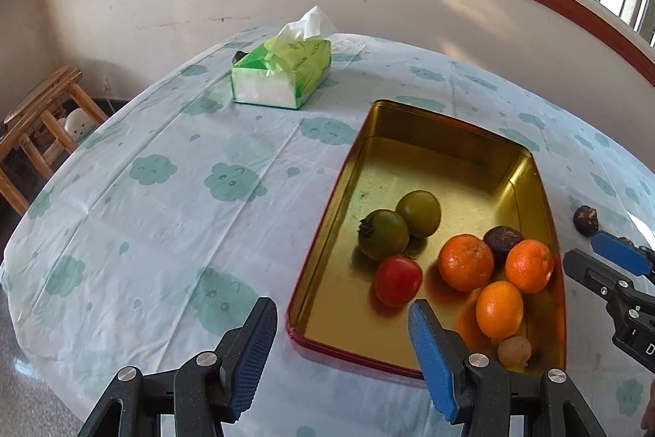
Weighing the gold tin tray against the green tomato at (382, 232) for camera distance, the nearer is the green tomato.
Edge to edge, the red tomato at (397, 282) spans 30 millimeters.
Measured in 3D, the distance from the gold tin tray at (484, 180) to the green tomato at (382, 232) is 163 millimeters.
